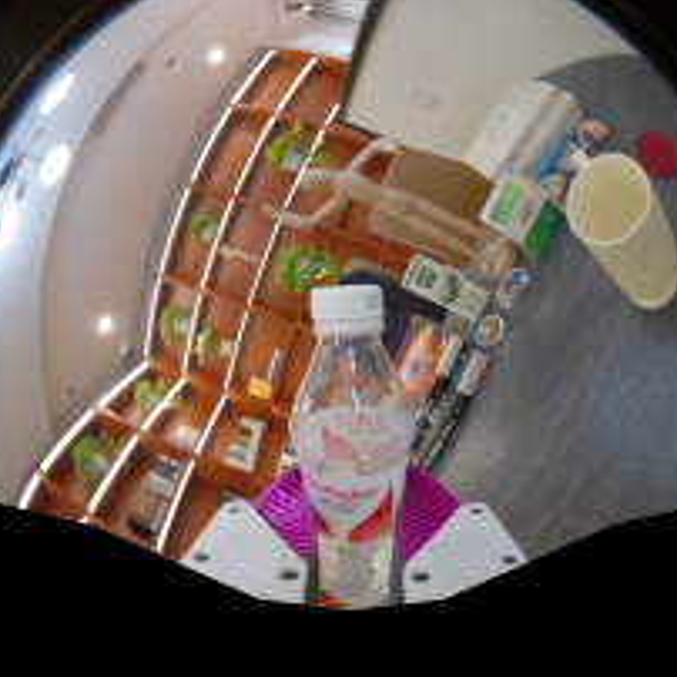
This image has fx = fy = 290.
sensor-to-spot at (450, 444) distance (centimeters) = 39.0
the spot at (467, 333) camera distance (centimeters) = 44.8
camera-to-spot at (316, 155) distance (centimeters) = 195.1
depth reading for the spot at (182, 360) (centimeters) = 242.0
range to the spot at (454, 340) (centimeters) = 39.8
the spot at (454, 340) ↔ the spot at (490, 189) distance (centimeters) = 79.8
